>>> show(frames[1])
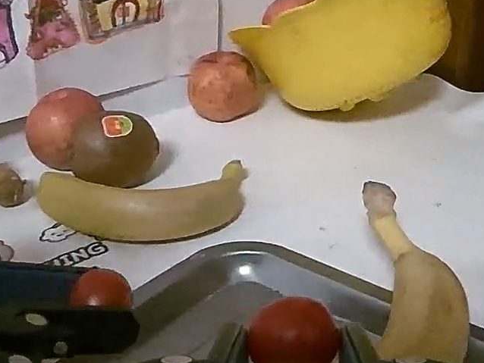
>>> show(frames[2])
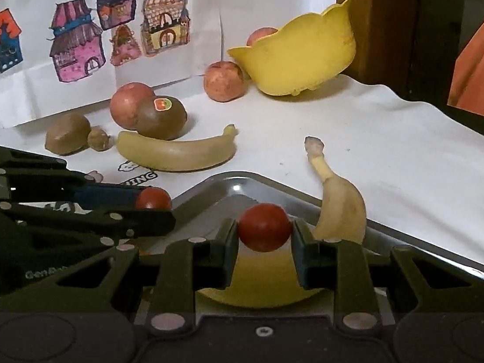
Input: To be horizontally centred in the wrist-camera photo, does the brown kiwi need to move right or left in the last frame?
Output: Right
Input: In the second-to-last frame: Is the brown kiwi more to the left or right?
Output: Left
